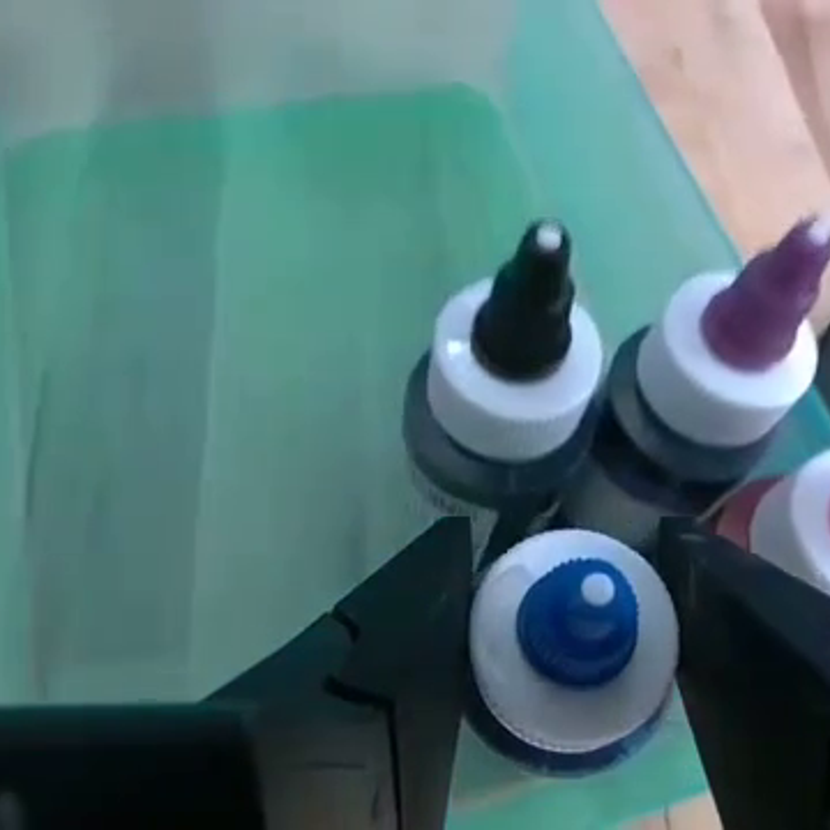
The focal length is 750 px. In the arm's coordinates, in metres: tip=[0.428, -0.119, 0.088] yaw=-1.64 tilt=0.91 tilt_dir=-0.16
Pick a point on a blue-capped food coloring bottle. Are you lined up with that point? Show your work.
Blue-capped food coloring bottle: pixel (572, 632)
Where the gripper would land if it went straight down: (501, 681)
Error right in the picture ≈ -0.005 m, ignoring height (the point only appears right of the landing spot because of the viewpoint)
Error up in the picture ≈ -0.018 m, ignoring height (the point only appears above the landing spot because of the viewpoint)
Picture right, in the arm's axes = (cos(yaw), sin(yaw)) = (cos(-1.64), sin(-1.64)) = (-0.069, -0.998)
Picture up, in the arm's axes = (-sin(yaw), cos(yaw)) = (0.998, -0.069)
Move = error right · picture right + error up · picture up = -0.005 · (-0.069, -0.998) + (-0.018) · (0.998, -0.069) = (-0.018, 0.006) m
New position = tip + move = (0.428, -0.119) + (-0.018, 0.006) = (0.410, -0.113) m
Length of the move = √((-0.018)² + 0.006²) = 0.019 m
Lined up (within 0.02 m)? 0.019 < 0.02, so yes
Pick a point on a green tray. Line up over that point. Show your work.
Green tray: pixel (97, 346)
Where the gripper would land if it went straight down: (501, 681)
Error right in the picture ≈ -0.117 m
Error up in the picture ≈ 0.087 m
Picture right, in the arm's axes = (cos(yaw), sin(yaw)) = (cos(-1.64), sin(-1.64)) = (-0.069, -0.998)
Picture up, in the arm's axes = (-sin(yaw), cos(yaw)) = (0.998, -0.069)
Move = error right · picture right + error up · picture up = -0.117 · (-0.069, -0.998) + 0.087 · (0.998, -0.069) = (0.095, 0.111) m
New position = tip + move = (0.428, -0.119) + (0.095, 0.111) = (0.523, -0.008) m
Length of the move = √(0.095² + 0.111²) = 0.146 m
Already lined up (within 0.02 m)? 0.146 ≥ 0.02, so no
